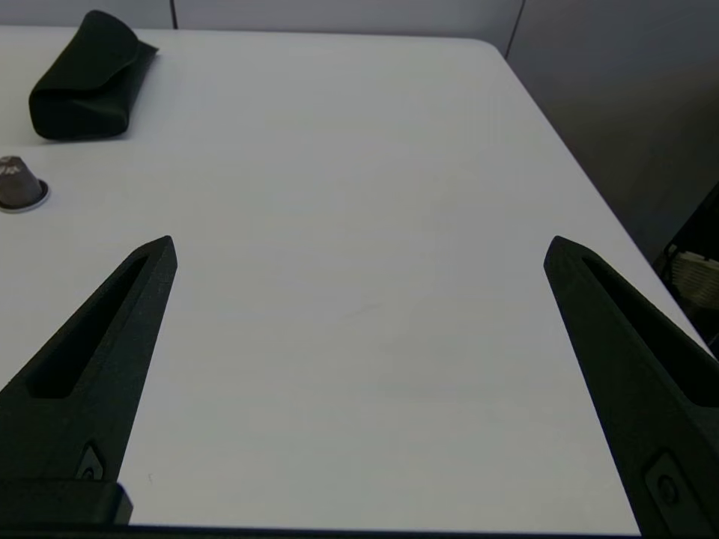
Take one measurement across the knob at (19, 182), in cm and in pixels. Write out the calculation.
Physical size ≈ 3.5 cm
Endpoints: (15, 156), (24, 209)
Apparent size = sqrt((24 - 15)^2 + (209 - 156)^2) = 54 px
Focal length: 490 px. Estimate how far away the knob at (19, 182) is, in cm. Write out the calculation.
Depth = focal length * physical size / apparent size = 490 * 3.5 / 54 = 31.8 cm
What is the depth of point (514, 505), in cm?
20.3
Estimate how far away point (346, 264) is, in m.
0.301
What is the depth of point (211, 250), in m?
0.306
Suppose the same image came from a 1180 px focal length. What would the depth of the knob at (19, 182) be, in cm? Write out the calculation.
Depth = focal length * physical size / apparent size = 1180 * 3.5 / 54 = 76.5 cm
